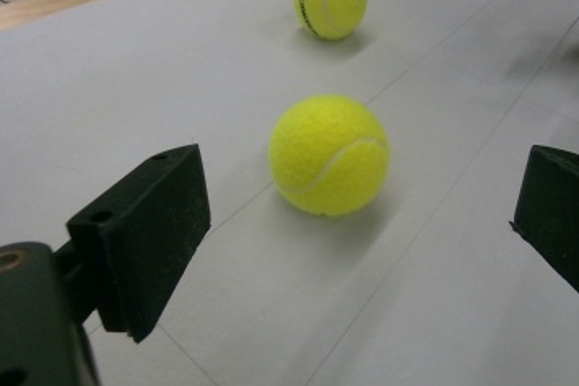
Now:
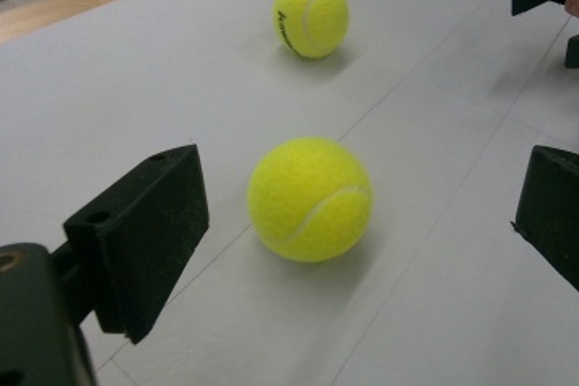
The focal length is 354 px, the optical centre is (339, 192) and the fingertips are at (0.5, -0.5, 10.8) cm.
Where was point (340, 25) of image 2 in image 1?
[359, 4]
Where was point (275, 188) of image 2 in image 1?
[297, 136]
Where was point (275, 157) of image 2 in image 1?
[297, 109]
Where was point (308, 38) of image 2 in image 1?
[327, 17]
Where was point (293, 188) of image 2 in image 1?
[315, 135]
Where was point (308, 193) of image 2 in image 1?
[329, 140]
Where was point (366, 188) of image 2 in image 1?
[384, 142]
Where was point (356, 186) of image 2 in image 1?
[375, 139]
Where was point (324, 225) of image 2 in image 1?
[343, 172]
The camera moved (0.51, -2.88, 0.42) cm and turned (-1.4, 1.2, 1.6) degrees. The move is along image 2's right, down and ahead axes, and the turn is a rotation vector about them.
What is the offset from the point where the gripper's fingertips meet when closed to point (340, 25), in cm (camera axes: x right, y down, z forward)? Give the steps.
In image 1: (359, 4)
Lens distortion: small
Corrected for the turn = (359, 4) rotated by (1.4, -1.2, -1.6) degrees = (346, -7)
Parallax in y = -7 - 25 = -32 px
Pixels from centre = -7 - 192 = -199 px
Depth = (focal length * move down - pixels from centre * move ahead) / parallax = (354 * (-2.88) - (-199) * 0.42) / (-32) = (-1019.52 - (-83.58)) / (-32) = -935.94 / (-32) = 29.2 cm
Right of the camera = (x - centre x) * depth / focal length = (340 - 339) * 29.2 / 354 = 0.1 cm
Down from the camera = (y - centre y) * depth / focal length = (25 - 192) * 29.2 / 354 = -13.8 cm
Offset = (right, down, depth) - fingertips = (0.1, -13.8, 29.2) - (0.5, -0.5, 10.8) = (-0.4, -13.3, 18.4) cm
Between the fingers? no
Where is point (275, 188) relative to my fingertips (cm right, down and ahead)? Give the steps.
In image 1: (297, 136)
Lens distortion: small
Corrected for the turn = (297, 136) rotated by (1.4, -1.2, -1.6) degrees = (288, 128)
Parallax in y = 128 - 188 = -60 px
Pixels from centre = 128 - 192 = -64 px
Depth = (focal length * move down - pixels from centre * move ahead) / parallax = (354 * (-2.88) - (-64) * 0.42) / (-60) = (-1019.52 - (-26.88)) / (-60) = -992.64 / (-60) = 16.5 cm
Right of the camera = (x - centre x) * depth / focal length = (275 - 339) * 16.5 / 354 = -3.0 cm
Down from the camera = (y - centre y) * depth / focal length = (188 - 192) * 16.5 / 354 = -0.2 cm
Offset = (right, down, depth) - fingertips = (-3.0, -0.2, 16.5) - (0.5, -0.5, 10.8) = (-3.5, 0.3, 5.7) cm
Between the fingers? no
